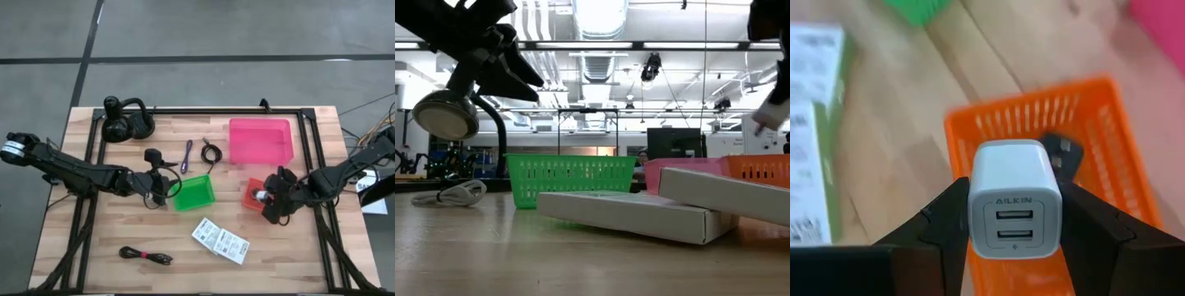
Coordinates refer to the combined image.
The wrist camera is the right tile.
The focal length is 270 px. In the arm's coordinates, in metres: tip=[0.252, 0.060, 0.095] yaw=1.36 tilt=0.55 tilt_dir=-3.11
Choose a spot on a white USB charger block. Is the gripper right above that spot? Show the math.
White USB charger block: at (1015, 198)
Where the gripper would land: (1017, 191)
Error right in the image ≈ 0.002 m
Error up in the image ≈ -0.003 m
Image right, in the arm's axes = (cos(yaw), sin(yaw)) = (cos(1.36), sin(1.36)) = (0.209, 0.978)
Image up, in the arm's axes = (-sin(yaw), cos(yaw)) = (-0.978, 0.209)
Move = error right · image right + error up · image up = 0.002 · (0.209, 0.978) + (-0.003) · (-0.978, 0.209) = (0.003, 0.001) m
Goal = tip + move = (0.252, 0.060) + (0.003, 0.001) = (0.255, 0.061) m
Length of the move = √(0.003² + 0.001²) = 0.003 m
Lined up (within 0.02 m)? 0.003 < 0.02, so yes
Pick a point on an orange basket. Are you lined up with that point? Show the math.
Orange basket: at (1116, 156)
Where the gripper would land: (1017, 191)
Error right in the image ≈ 0.061 m
Error up in the image ≈ 0.022 m
Image right, in the arm's axes = (cos(yaw), sin(yaw)) = (cos(1.36), sin(1.36)) = (0.209, 0.978)
Image up, in the arm's axes = (-sin(yaw), cos(yaw)) = (-0.978, 0.209)
Move = error right · image right + error up · image up = 0.061 · (0.209, 0.978) + 0.022 · (-0.978, 0.209) = (-0.009, 0.064) m
Goal = tip + move = (0.252, 0.060) + (-0.009, 0.064) = (0.243, 0.124) m
Length of the move = √((-0.009)² + 0.064²) = 0.065 m
Lined up (within 0.02 m)? 0.065 ≥ 0.02, so no
